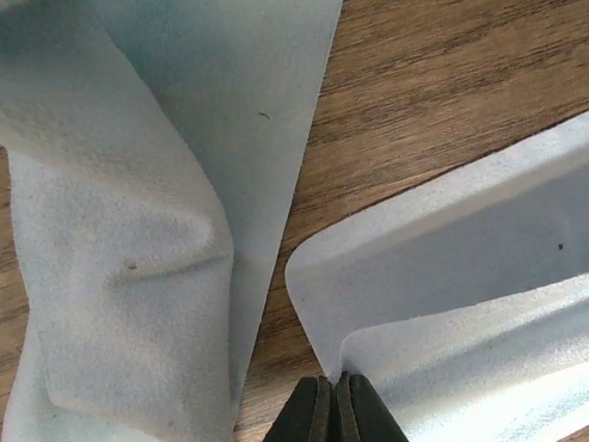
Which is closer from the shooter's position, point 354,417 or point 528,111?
point 354,417

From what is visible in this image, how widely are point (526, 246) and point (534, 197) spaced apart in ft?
0.037

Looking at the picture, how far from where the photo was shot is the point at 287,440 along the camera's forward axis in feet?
0.212

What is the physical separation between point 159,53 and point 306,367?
7.6 cm

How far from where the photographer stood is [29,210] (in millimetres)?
94

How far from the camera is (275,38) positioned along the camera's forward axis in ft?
0.314

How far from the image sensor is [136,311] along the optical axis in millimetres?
92

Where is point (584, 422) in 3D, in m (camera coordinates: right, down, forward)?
(0.075, 0.052, 0.113)

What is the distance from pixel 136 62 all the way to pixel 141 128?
26mm

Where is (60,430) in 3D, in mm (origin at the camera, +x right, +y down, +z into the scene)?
(-51, 46, 104)

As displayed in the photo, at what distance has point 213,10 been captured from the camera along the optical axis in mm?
95

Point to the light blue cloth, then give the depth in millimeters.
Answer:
(517, 253), 104 millimeters

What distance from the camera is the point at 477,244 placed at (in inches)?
4.10

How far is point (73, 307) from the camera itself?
0.094 m

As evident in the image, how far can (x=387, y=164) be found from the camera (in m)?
0.102

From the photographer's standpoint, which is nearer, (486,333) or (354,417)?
(354,417)

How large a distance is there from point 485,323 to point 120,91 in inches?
3.50
